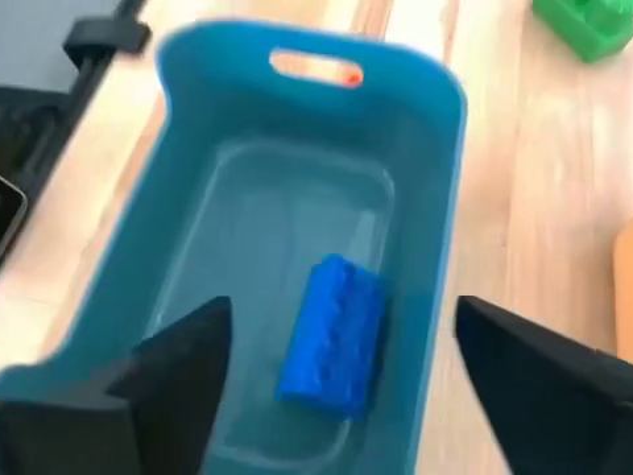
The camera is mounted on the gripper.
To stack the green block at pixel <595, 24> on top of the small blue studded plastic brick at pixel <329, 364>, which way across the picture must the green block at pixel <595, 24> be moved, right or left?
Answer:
left
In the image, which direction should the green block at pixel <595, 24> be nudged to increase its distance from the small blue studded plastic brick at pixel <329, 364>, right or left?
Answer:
right
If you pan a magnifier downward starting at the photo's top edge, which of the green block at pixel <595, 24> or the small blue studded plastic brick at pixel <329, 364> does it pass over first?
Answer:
the green block
